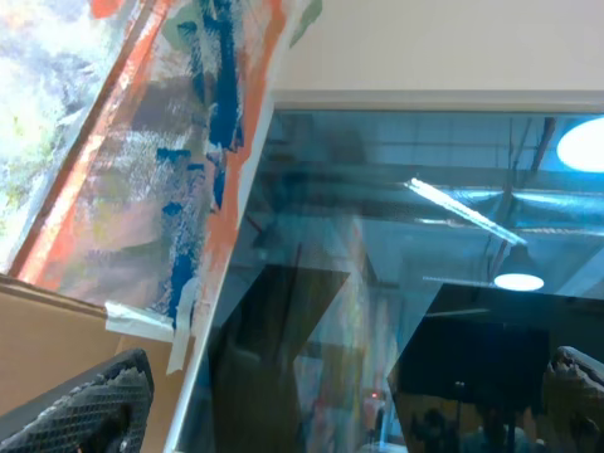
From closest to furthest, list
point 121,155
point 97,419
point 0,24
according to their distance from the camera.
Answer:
point 97,419, point 0,24, point 121,155

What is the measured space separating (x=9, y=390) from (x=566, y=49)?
50.60 inches

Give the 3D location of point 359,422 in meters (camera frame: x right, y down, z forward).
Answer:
(0.115, 0.391, 0.805)

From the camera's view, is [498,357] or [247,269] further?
[247,269]

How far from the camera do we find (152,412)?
80.7 cm

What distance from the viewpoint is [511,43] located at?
1005 mm

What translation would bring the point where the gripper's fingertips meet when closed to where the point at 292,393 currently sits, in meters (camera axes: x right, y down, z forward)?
(-0.027, 0.319, 0.773)

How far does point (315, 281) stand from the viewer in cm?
98.1

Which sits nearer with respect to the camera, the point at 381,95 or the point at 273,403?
the point at 273,403

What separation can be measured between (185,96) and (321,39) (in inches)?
20.91

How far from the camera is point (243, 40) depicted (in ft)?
3.376

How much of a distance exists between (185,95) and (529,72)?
0.827 m

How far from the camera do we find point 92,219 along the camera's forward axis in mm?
659

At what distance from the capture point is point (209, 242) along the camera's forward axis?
95.3 centimetres

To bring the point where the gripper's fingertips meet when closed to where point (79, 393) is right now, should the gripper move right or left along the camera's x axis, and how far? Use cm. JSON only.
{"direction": "left", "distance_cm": 5.1}

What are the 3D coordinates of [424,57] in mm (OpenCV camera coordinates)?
(333, -459, 1077)

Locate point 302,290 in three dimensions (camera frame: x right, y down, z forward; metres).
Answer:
(0.004, 0.151, 0.979)

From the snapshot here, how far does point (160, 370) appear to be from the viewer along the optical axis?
820mm

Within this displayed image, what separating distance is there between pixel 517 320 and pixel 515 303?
0.036 meters

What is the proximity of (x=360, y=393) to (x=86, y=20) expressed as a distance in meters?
0.801

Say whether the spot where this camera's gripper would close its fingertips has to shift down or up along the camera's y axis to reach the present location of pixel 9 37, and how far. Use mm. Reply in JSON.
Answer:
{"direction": "up", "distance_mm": 263}

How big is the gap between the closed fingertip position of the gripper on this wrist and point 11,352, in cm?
60.2

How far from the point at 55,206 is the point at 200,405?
532 mm

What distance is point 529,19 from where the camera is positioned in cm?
100.0

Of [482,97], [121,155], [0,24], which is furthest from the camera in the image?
[482,97]

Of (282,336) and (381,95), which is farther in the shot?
(381,95)

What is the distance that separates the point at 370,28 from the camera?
114.6cm
